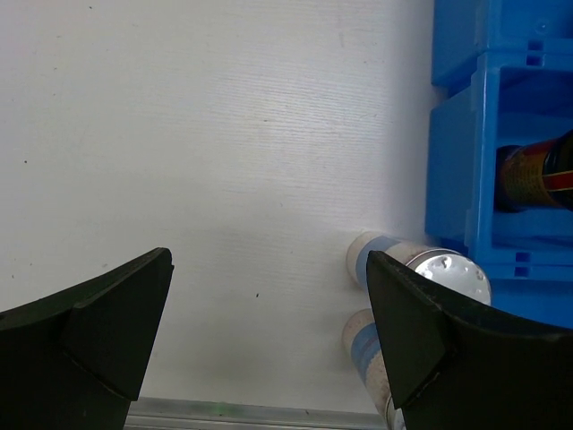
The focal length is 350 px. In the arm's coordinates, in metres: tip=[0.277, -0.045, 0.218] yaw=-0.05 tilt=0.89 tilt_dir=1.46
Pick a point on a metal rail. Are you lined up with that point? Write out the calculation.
Metal rail: at (269, 414)
Spot straight below the gripper: (262, 234)
Offset right in the picture ≈ 0.008 m
Offset up in the picture ≈ -0.191 m
Picture right, in the arm's axes = (cos(yaw), sin(yaw)) = (cos(-0.05), sin(-0.05)) = (0.999, -0.050)
Picture up, in the arm's axes = (-sin(yaw), cos(yaw)) = (0.050, 0.999)
Move = offset right × picture right + offset up × picture up = 0.008 × (0.999, -0.050) + (-0.191) × (0.050, 0.999) = (-0.002, -0.191) m
New position = tip + move = (0.277, -0.045) + (-0.002, -0.191) = (0.275, -0.236) m
Distance to move = √((-0.002)² + (-0.191)²) = 0.191 m
Lined up (within 0.02 m)? 0.191 ≥ 0.02, so no
